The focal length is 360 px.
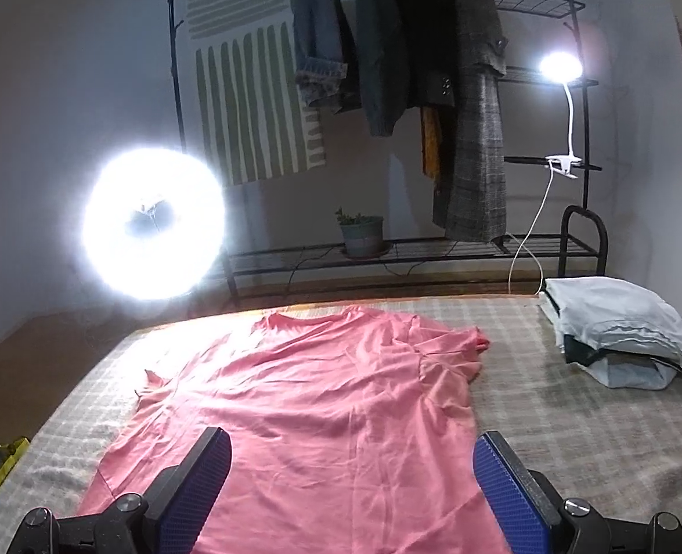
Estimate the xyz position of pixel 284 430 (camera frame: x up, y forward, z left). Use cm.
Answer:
(-16.8, 36.7, 6.3)

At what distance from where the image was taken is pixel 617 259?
1.352m

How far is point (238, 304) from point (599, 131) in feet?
6.122

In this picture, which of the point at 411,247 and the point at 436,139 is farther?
the point at 411,247

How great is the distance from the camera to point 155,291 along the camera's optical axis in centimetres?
66.4

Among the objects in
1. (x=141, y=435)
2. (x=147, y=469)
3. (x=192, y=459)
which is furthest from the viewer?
(x=141, y=435)

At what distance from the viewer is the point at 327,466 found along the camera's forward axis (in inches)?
12.30

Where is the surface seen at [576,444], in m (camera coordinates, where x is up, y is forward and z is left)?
(-0.163, 0.279, -0.244)

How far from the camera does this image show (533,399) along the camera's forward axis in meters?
0.357

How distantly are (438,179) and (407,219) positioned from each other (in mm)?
551

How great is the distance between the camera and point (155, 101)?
46.45 inches

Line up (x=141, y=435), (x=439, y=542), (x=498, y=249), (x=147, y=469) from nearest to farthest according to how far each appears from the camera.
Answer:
(x=439, y=542)
(x=147, y=469)
(x=141, y=435)
(x=498, y=249)

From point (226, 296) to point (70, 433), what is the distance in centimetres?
116.7

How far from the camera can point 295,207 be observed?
5.325 feet

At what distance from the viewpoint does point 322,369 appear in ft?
1.552

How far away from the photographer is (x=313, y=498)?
276 mm

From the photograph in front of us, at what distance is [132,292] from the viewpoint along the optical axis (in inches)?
24.84

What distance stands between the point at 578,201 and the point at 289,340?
61.52 inches

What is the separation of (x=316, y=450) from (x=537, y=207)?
1.580 m

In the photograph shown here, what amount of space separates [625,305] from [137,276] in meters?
0.863

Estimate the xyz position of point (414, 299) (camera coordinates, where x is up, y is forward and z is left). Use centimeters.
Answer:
(-4.1, 65.1, -13.5)

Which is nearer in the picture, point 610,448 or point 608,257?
point 610,448

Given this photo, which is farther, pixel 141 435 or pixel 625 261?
pixel 625 261
